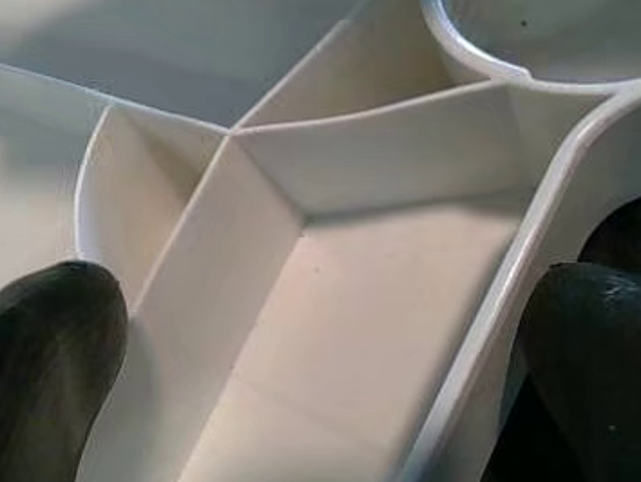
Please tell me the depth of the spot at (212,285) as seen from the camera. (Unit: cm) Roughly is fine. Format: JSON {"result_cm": 12}
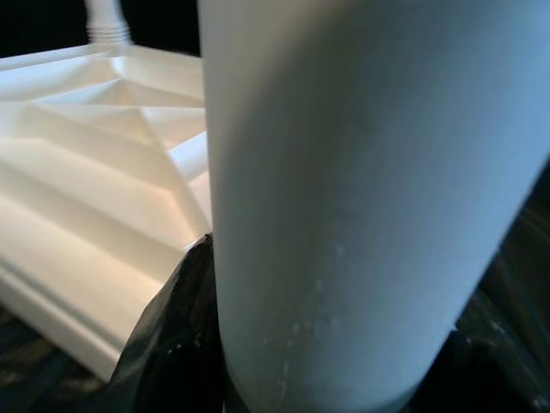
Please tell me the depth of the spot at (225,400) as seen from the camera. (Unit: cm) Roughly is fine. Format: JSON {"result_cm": 7}
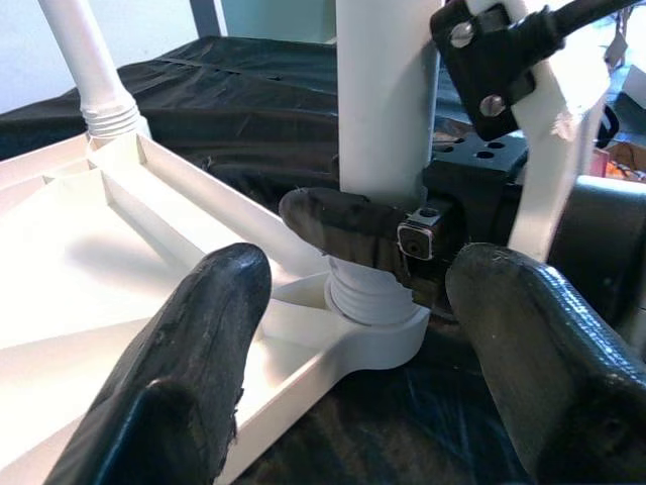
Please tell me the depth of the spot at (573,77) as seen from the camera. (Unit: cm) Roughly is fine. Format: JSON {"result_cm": 9}
